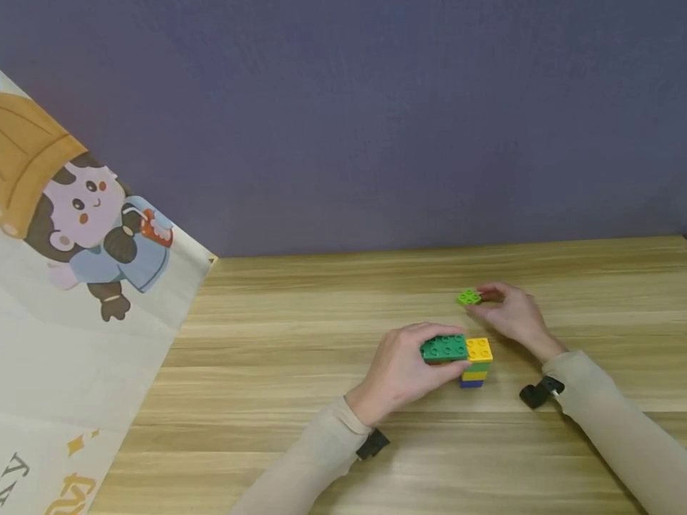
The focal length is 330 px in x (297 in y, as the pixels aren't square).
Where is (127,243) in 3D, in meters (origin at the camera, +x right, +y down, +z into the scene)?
(-0.352, -0.025, 0.593)

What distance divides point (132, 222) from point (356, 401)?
0.504 metres

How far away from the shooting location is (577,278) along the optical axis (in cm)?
58.2

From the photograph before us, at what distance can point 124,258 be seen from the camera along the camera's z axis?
583 millimetres

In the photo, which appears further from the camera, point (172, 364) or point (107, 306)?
point (172, 364)

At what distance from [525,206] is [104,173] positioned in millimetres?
815

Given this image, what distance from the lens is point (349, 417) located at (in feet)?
1.207

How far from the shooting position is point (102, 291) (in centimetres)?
53.7

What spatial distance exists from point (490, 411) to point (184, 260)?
0.642 m

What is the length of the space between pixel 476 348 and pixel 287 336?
13.51 inches

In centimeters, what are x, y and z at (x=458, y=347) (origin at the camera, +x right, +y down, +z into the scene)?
(14.1, 12.4, 39.7)

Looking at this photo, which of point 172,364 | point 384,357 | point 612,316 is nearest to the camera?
point 384,357

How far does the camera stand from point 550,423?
0.435 meters

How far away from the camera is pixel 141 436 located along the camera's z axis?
0.552 m

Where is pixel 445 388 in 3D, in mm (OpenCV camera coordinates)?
(161, 229, 512)

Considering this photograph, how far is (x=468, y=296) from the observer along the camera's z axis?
586 mm

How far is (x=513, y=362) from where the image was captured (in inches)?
20.19

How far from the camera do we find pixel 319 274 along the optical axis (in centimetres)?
71.6

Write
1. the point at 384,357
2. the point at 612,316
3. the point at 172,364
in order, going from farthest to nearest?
the point at 172,364 > the point at 612,316 > the point at 384,357

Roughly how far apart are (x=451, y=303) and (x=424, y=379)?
0.253 metres

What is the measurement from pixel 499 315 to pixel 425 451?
240 mm

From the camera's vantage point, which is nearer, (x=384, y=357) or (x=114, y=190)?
(x=384, y=357)

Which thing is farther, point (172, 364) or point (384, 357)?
point (172, 364)
